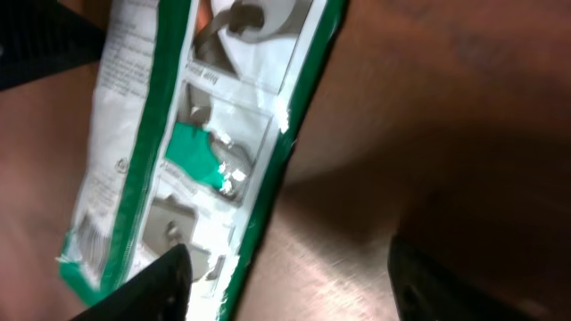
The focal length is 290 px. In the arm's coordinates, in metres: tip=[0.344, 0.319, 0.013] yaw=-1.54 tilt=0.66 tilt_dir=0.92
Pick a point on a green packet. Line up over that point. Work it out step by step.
Green packet: pixel (212, 62)
Where the gripper would land: (312, 246)
Offset right in the picture ≈ -0.035 m
Offset up in the picture ≈ 0.072 m
Picture right, in the arm's axes = (cos(yaw), sin(yaw)) = (cos(-1.54), sin(-1.54)) = (0.031, -1.000)
Picture up, in the arm's axes = (-sin(yaw), cos(yaw)) = (1.000, 0.031)
Move = offset right × picture right + offset up × picture up = -0.035 × (0.031, -1.000) + 0.072 × (1.000, 0.031) = (0.071, 0.037) m
New position = tip + move = (0.344, 0.319) + (0.071, 0.037) = (0.415, 0.356) m
Distance to move = √(0.071² + 0.037²) = 0.080 m
Lined up before moving (within 0.02 m)? 0.080 ≥ 0.02, so no
